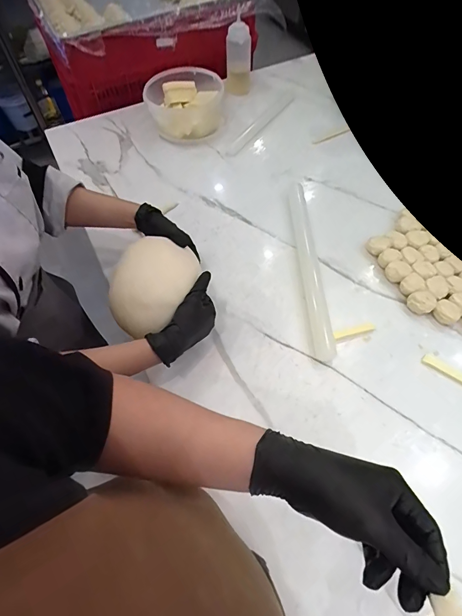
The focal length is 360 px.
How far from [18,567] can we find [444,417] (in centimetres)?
60.9

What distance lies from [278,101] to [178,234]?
2.058 feet

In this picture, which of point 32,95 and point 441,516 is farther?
point 32,95

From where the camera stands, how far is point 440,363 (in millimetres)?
614

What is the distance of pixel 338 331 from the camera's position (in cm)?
63.5

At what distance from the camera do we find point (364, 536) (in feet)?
0.886

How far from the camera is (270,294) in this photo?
69.7 cm

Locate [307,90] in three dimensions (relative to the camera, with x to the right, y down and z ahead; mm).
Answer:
(221, -634, 1052)

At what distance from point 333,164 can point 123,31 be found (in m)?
0.611

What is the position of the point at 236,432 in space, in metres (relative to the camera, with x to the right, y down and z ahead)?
(0.005, 0.116, 0.336)

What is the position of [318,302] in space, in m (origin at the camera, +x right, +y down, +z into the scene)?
(0.162, -0.010, 0.665)

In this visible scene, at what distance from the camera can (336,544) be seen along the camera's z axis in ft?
1.565

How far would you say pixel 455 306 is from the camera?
0.647 m

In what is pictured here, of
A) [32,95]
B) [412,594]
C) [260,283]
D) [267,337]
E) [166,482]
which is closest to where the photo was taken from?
[412,594]

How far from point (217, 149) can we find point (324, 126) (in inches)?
11.94

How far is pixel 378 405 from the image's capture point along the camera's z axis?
1.898 feet

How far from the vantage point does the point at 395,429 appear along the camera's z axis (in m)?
0.555

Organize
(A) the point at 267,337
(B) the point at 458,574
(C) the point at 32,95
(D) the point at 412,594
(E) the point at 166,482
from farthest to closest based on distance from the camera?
1. (C) the point at 32,95
2. (A) the point at 267,337
3. (B) the point at 458,574
4. (E) the point at 166,482
5. (D) the point at 412,594

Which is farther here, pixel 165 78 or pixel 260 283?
pixel 165 78

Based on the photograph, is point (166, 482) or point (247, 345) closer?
point (166, 482)

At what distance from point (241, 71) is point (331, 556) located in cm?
112.7

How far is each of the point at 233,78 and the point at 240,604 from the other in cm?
114.9

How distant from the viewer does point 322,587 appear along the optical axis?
461mm
